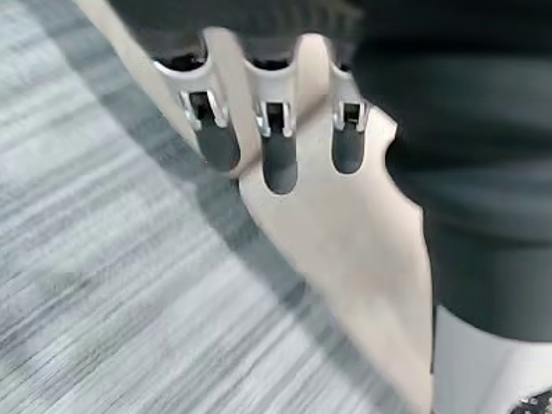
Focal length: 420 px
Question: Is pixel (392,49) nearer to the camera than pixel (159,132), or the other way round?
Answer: pixel (392,49)

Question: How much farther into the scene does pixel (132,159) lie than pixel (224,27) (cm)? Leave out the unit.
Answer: 58.3

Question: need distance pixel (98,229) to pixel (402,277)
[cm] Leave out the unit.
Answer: 41.1

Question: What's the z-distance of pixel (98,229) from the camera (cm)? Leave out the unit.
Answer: 60.9

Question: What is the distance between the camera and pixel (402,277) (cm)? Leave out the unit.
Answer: 41.0

